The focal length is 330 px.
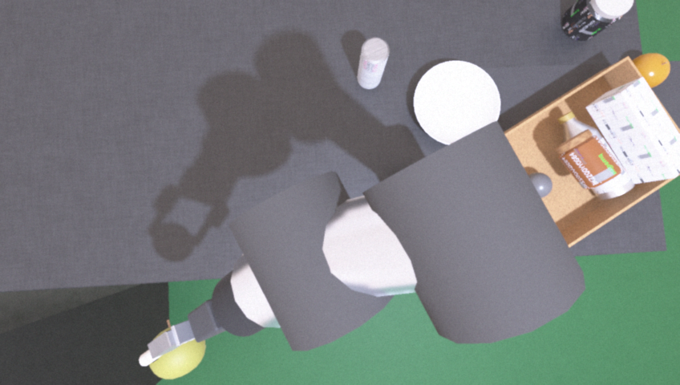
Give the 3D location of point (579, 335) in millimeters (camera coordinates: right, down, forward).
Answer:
(1109, 663, 1541)

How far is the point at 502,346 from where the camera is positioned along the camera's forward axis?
1533 millimetres

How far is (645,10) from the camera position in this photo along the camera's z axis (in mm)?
1652

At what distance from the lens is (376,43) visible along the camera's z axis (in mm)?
631

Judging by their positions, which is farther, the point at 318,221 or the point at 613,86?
the point at 613,86

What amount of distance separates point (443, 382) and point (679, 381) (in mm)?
1094

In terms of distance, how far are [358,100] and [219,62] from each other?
330mm

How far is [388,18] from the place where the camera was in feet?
2.539

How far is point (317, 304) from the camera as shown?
24.8cm

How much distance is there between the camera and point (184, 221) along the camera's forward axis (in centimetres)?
73.6

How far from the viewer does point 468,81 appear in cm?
75.0

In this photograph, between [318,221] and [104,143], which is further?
[104,143]

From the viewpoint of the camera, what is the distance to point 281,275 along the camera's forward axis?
0.834 ft

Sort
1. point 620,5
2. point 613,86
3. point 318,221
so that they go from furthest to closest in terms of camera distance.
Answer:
1. point 613,86
2. point 620,5
3. point 318,221

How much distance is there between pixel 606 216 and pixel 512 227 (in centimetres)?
66.7

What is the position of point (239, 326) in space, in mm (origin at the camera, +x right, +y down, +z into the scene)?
(-97, 129, 322)

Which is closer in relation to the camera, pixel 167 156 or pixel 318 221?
pixel 318 221

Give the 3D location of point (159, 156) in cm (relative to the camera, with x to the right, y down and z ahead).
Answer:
(-40.4, -8.2, 74.6)

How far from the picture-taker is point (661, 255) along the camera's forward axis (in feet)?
5.154

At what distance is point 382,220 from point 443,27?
70.6cm

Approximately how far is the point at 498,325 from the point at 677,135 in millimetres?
737

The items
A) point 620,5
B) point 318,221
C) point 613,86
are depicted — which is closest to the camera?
point 318,221

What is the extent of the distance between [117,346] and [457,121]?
131.9 cm
